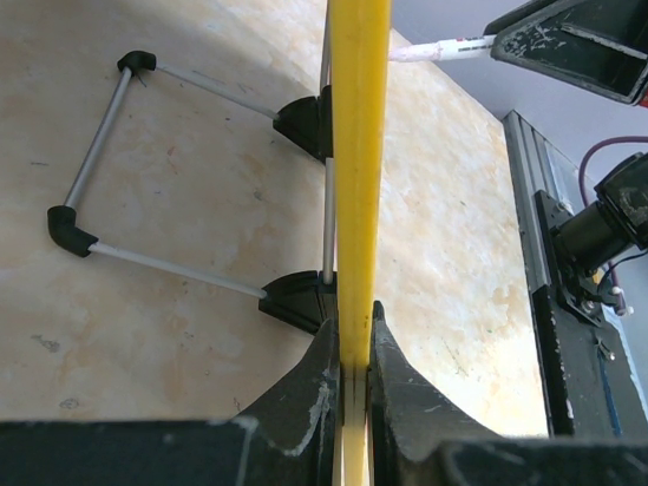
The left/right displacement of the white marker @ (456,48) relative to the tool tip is 5.2 cm to the right.
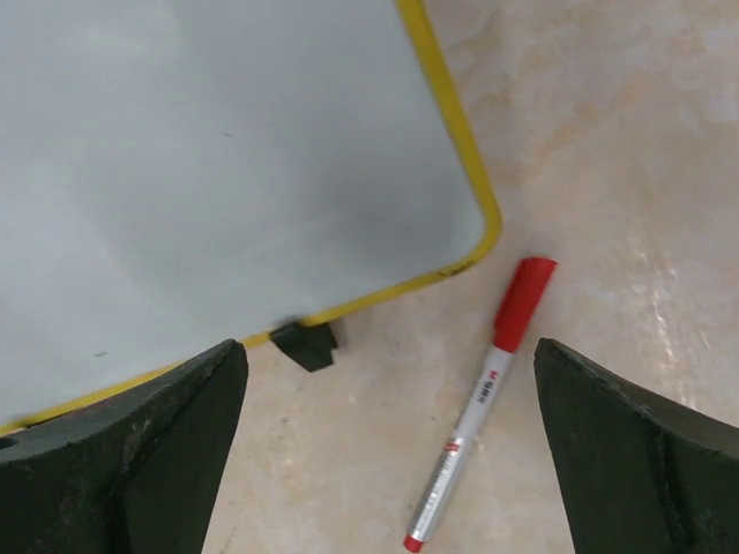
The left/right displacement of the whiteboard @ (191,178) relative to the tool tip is 5.9 cm to the left.
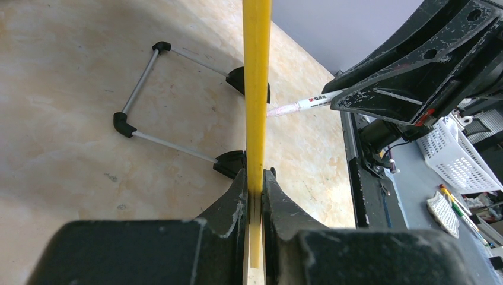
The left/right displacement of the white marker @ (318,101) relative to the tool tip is 5.4 cm to the right.
